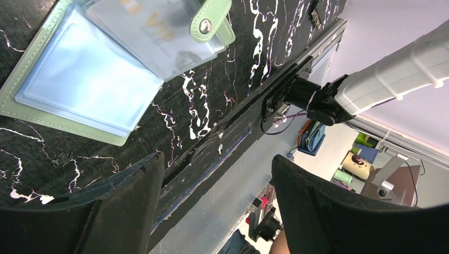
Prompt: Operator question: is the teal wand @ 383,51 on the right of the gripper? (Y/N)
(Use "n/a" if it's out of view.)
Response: n/a

Prompt: Where in the image do you see any holder, and how far from the camera (in inches)? (Use "n/a" if it's out of view.)
Response: 80,85, 6 in

